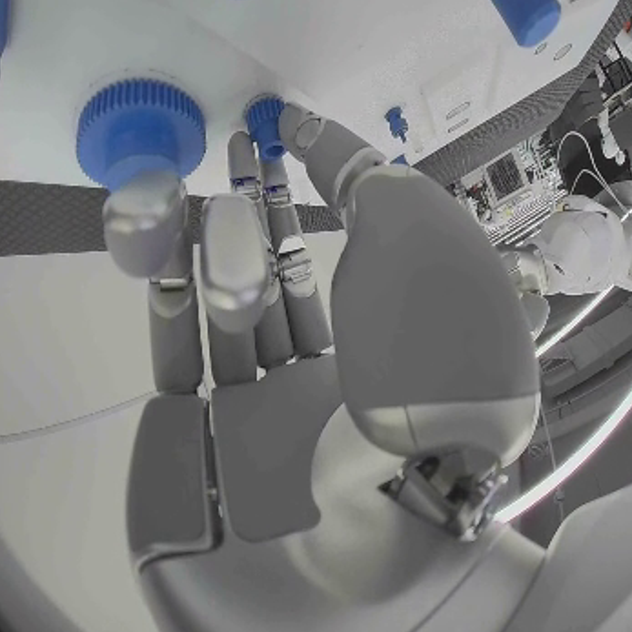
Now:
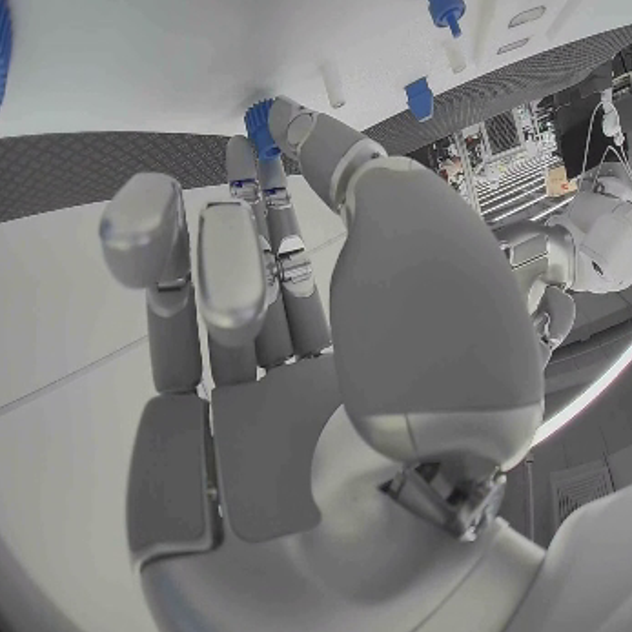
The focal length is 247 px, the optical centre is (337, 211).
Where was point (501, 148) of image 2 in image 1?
[506, 192]
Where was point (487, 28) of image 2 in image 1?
[435, 120]
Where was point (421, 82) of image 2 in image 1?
[400, 158]
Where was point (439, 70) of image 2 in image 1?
[412, 148]
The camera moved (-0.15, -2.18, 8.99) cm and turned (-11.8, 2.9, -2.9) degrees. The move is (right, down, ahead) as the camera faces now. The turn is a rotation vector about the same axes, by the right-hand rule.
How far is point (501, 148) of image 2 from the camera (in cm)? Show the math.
In image 1: (506, 192)
Lens distortion: too large to triangulate
Estimated depth ≈ 252.2 cm
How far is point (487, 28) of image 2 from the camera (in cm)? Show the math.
In image 1: (435, 120)
Lens distortion: too large to triangulate
Estimated depth ≈ 11.4 cm
